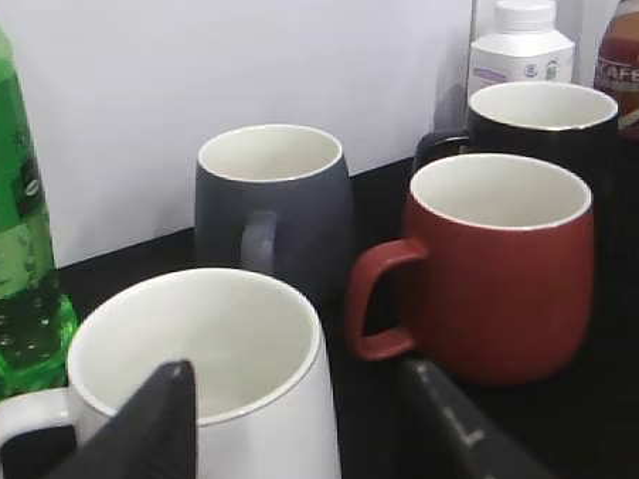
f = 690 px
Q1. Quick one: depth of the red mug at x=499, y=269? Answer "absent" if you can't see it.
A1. 29.2 cm

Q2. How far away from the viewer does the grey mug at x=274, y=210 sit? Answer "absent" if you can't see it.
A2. 33.7 cm

